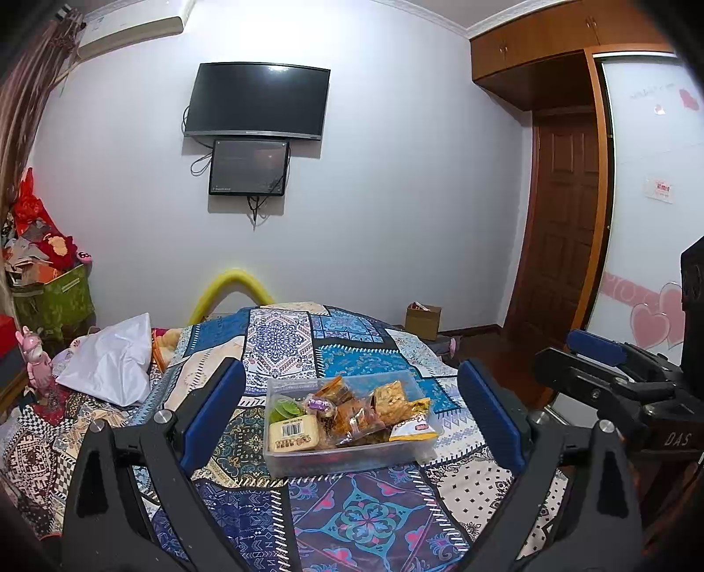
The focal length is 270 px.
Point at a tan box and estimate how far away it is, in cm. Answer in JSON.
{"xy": [421, 322], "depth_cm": 151.4}
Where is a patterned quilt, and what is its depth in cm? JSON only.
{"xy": [338, 507], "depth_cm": 26.4}
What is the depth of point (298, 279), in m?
1.52
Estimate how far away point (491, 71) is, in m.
1.24
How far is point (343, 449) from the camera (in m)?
0.31
